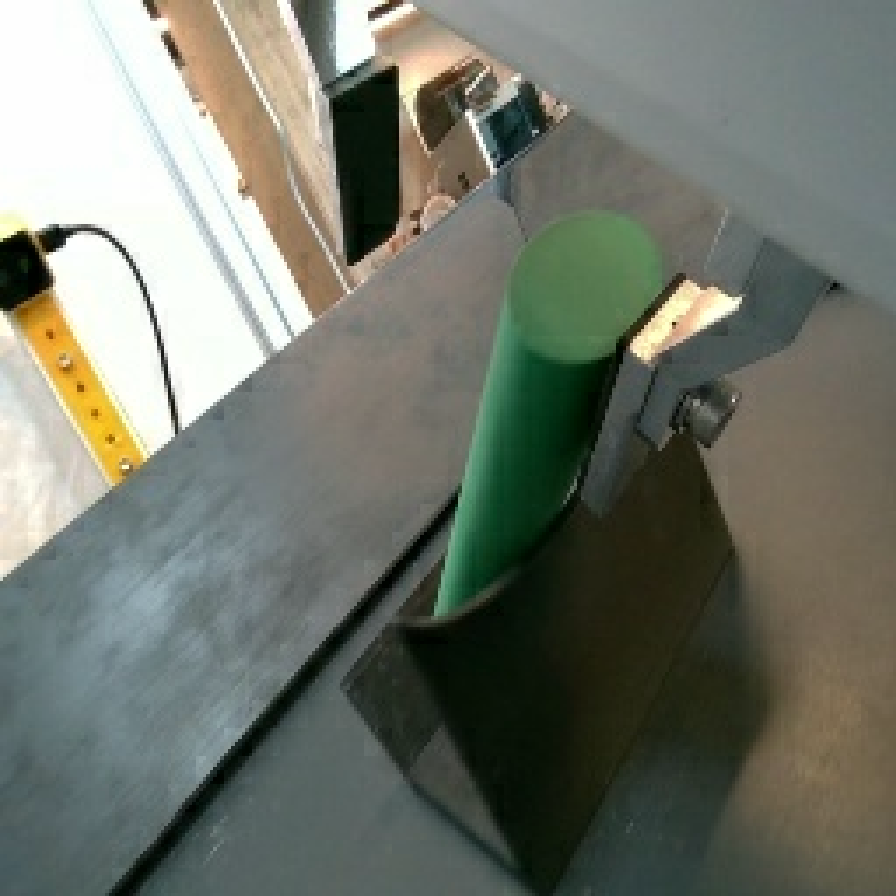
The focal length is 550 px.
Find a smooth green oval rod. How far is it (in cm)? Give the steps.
Position in the image: (575, 292)
Edges: (484, 395), (590, 442)
Span in the image = √((590 - 484)² + (442 - 395)²) = 116 px
True span ≈ 2.6 cm
Distance = focal length · true span / span in the image = 550 · 2.6 / 116 = 12.3 cm
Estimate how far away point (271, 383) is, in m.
0.47
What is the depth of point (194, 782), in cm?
31.2
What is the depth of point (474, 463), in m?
0.15
